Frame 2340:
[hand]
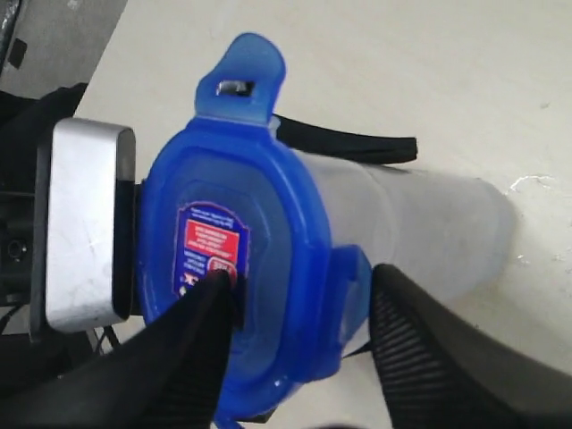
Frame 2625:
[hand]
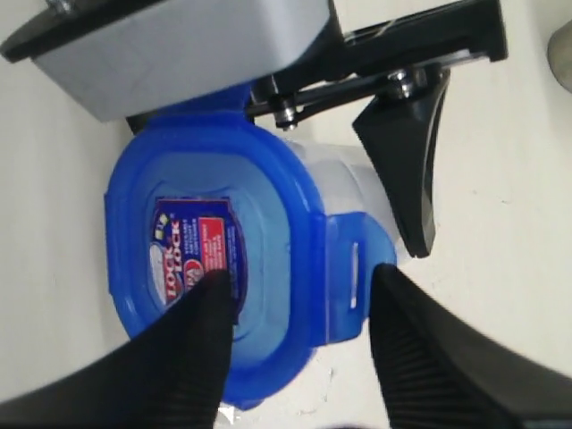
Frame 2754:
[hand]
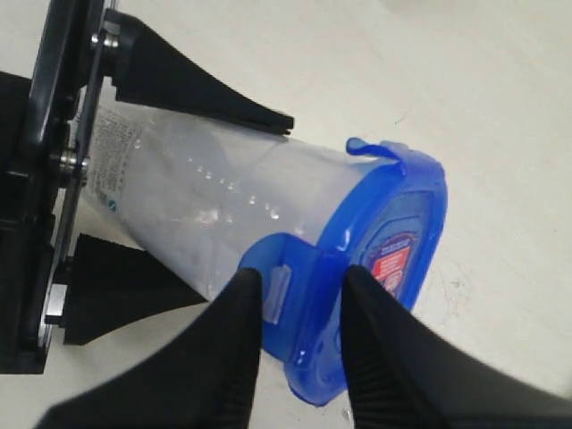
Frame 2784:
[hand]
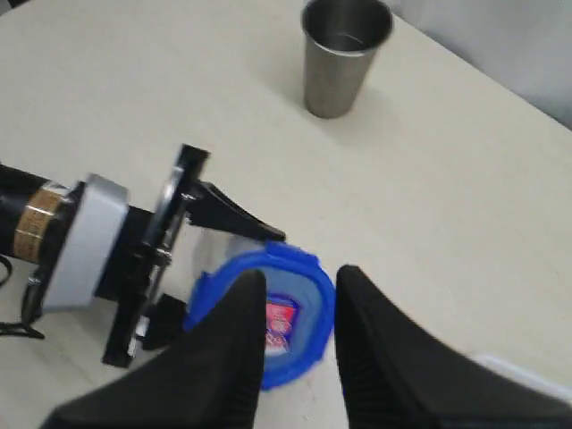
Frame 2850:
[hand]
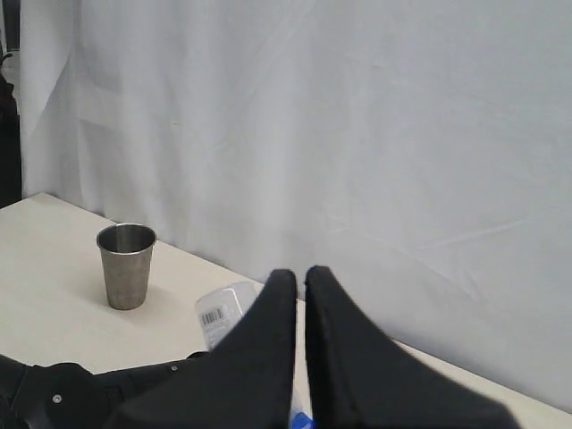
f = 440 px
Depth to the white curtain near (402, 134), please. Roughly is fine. 666 mm
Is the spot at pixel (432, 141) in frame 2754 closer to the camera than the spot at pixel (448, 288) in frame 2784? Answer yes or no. yes
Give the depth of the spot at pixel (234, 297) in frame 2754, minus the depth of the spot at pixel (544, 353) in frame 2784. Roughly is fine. -324 mm
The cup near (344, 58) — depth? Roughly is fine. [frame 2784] 416 mm
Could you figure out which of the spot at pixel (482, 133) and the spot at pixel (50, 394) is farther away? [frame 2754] the spot at pixel (482, 133)
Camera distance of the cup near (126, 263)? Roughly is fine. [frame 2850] 689 mm
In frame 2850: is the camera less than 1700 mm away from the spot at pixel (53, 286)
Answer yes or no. yes
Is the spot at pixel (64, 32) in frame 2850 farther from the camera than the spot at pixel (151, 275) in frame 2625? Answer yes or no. yes
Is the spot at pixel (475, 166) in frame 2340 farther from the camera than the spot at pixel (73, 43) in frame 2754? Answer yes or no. yes
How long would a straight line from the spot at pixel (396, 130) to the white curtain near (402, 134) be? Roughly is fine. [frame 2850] 12 mm
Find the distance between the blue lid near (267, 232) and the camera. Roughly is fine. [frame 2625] 116 mm
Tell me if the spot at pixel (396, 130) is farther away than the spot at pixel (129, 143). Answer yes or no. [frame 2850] no
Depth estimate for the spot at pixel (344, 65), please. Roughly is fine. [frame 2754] 284 mm
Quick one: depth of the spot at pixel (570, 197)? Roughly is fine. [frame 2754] 276 mm
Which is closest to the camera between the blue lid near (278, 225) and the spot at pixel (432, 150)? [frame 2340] the blue lid near (278, 225)
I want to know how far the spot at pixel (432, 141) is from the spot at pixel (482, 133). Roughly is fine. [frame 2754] 33 mm
